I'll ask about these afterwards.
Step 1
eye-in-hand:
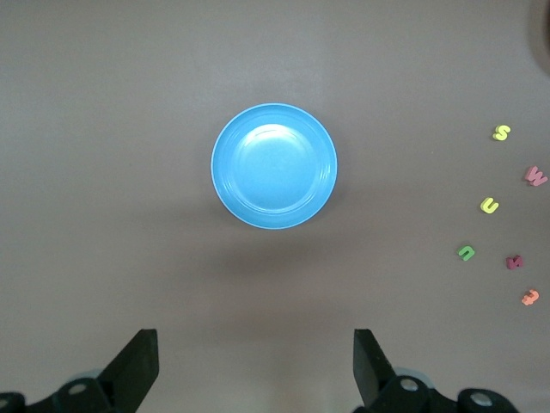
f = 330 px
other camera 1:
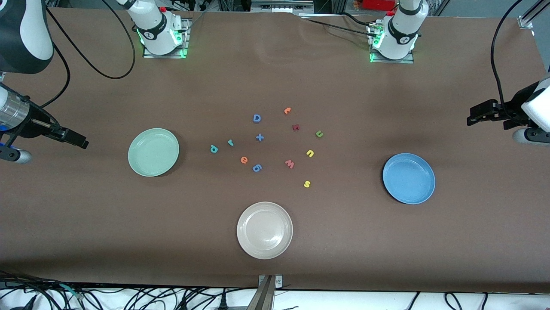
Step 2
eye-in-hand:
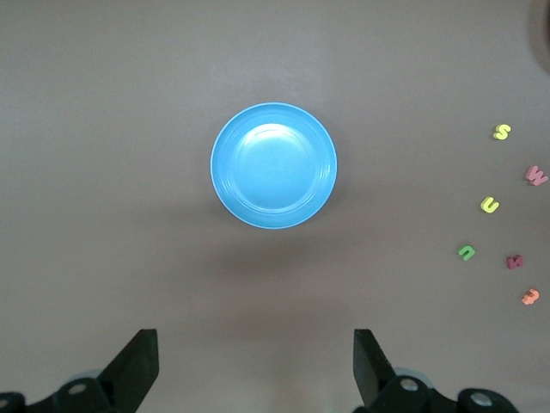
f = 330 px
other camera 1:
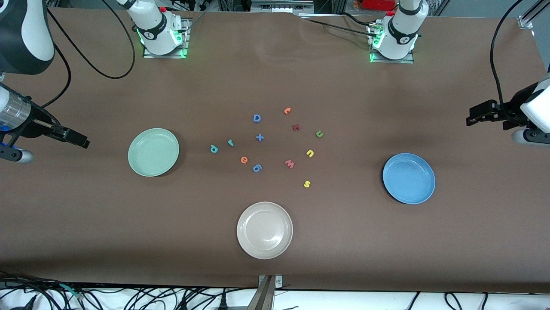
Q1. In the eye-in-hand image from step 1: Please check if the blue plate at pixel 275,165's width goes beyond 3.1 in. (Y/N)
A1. Y.

